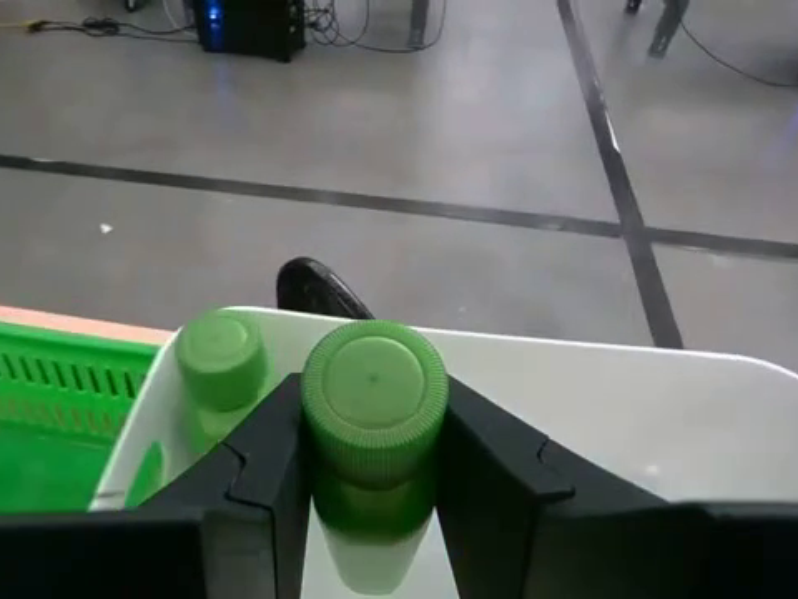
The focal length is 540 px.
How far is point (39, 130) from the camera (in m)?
2.079
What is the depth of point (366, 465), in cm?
7.8
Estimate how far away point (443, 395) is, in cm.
8.0
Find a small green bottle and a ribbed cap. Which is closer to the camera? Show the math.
Small green bottle: at (220, 351), depth ≈ 13.6 cm
Ribbed cap: at (374, 375), depth ≈ 8.1 cm
Compare the depths: 8.1 < 13.6
Closer to the camera: ribbed cap
